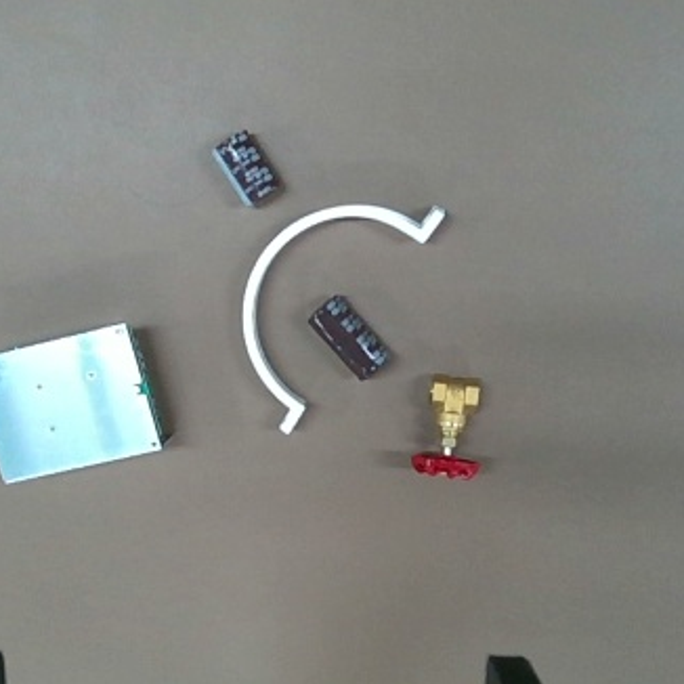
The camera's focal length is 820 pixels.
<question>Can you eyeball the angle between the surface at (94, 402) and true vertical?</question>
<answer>89°</answer>
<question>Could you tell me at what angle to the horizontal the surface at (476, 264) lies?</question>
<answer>0°</answer>
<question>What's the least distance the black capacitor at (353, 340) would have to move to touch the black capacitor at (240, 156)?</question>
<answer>83 mm</answer>
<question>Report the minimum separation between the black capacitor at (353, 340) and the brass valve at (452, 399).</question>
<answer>38 mm</answer>
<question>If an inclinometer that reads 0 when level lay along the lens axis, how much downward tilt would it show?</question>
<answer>81°</answer>
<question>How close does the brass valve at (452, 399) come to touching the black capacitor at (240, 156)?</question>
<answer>178 mm</answer>
